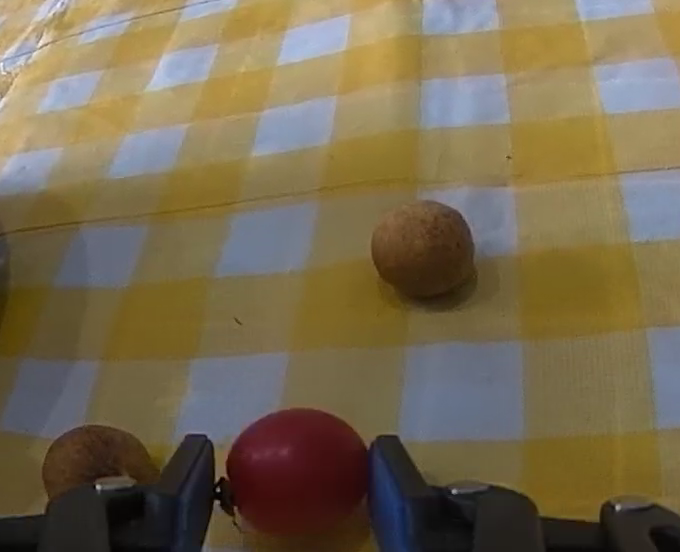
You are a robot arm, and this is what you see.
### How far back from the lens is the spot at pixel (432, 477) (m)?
0.173 metres.

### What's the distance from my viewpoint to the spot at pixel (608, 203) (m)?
0.210 metres.

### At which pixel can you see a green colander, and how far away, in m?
Not visible.

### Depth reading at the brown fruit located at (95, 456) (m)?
0.177 metres.

